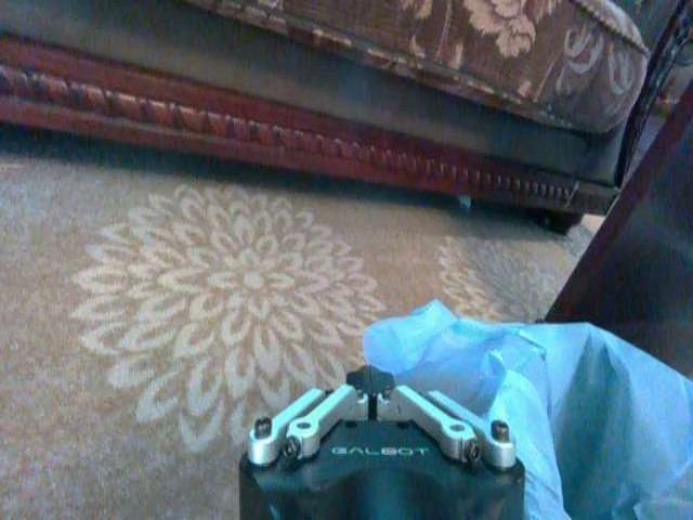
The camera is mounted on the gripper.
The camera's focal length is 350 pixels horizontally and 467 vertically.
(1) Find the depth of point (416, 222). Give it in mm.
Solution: 881 mm
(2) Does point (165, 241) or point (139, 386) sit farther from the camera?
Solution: point (165, 241)
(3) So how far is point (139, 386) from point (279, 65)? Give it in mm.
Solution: 408 mm
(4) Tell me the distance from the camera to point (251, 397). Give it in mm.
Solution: 421 mm
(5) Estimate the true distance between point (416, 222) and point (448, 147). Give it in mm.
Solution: 155 mm
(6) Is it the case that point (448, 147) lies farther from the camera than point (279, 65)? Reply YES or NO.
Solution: YES
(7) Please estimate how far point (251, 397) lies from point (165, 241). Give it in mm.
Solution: 249 mm
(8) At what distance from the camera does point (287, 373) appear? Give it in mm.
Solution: 461 mm
